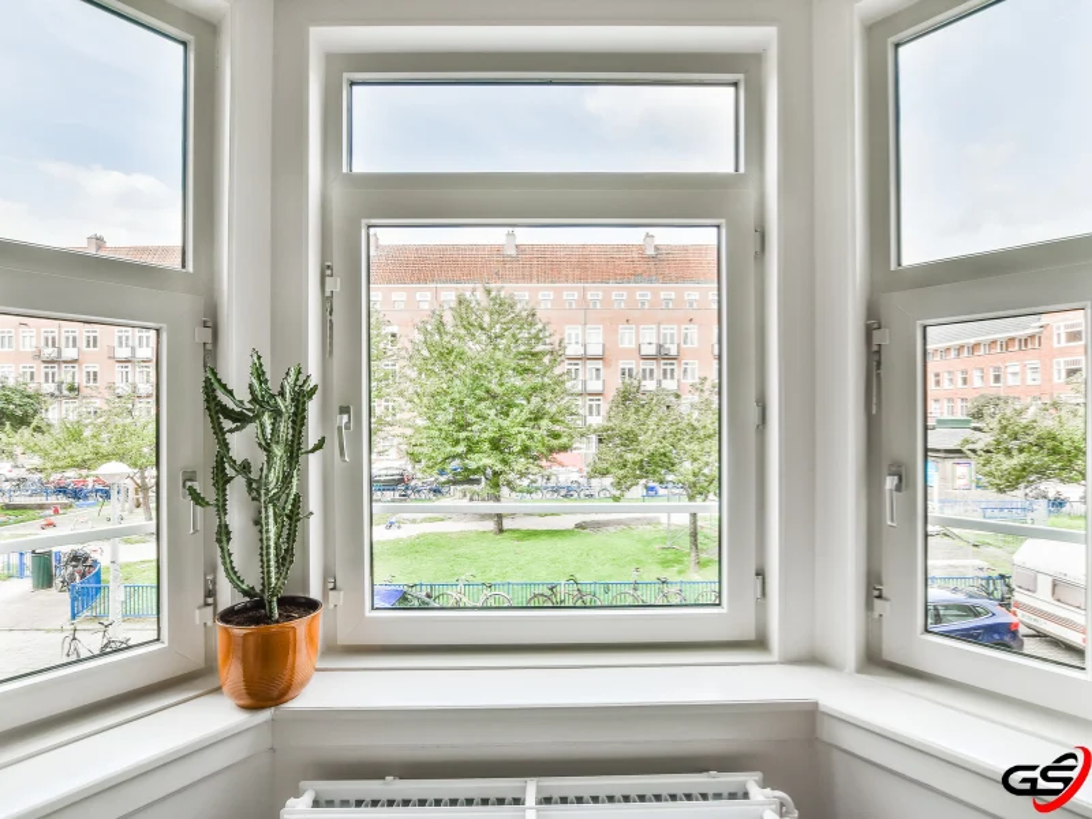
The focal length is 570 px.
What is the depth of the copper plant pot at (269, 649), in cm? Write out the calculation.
Endpoints: (259, 599), (259, 708)
Actual span ≈ 22.8 cm
Apparent span = 708 - 599 = 109 px
Depth = focal length · actual span / apparent span = 570 · 22.8 / 109 = 119.2 cm
